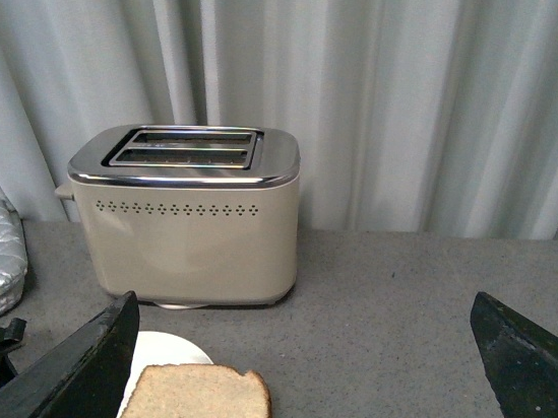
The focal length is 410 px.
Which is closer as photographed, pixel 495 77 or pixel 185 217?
pixel 185 217

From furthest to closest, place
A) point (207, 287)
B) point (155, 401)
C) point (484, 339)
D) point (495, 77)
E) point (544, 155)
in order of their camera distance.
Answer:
point (544, 155), point (495, 77), point (207, 287), point (155, 401), point (484, 339)

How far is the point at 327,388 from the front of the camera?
398mm

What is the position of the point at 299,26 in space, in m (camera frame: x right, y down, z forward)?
(0.026, -0.235, 0.521)

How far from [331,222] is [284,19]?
1.028 ft

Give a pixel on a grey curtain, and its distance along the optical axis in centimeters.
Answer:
[395, 85], 55.6 centimeters

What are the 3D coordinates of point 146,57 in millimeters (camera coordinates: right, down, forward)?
(-182, -209, 549)

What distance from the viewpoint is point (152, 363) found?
0.41m

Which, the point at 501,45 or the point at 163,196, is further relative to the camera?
the point at 501,45

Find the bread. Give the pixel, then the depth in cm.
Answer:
(192, 410), 34.7 cm

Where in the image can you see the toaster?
(186, 211)

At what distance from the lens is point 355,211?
2.220 feet

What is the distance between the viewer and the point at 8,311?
18.92 inches

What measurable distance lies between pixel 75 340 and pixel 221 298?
0.40 metres

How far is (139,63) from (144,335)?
1.181 ft

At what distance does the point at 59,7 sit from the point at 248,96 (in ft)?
0.86

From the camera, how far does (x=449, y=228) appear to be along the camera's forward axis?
2.247 ft

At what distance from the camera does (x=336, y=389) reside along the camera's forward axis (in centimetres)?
39.7

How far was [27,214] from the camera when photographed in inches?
25.63

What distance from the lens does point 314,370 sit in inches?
16.34
